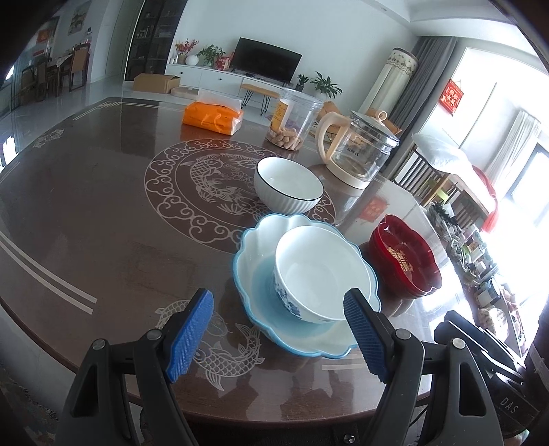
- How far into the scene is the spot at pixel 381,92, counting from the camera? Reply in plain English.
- It's roughly 200 centimeters from the lens.
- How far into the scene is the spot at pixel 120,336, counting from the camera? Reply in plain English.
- It's roughly 14 centimeters from the lens.
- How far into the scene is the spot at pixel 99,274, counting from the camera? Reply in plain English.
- It's roughly 17 centimeters from the lens.
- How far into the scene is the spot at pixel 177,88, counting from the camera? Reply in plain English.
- It's roughly 204 centimeters from the lens.
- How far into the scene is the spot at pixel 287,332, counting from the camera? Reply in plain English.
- It's roughly 20 centimeters from the lens.
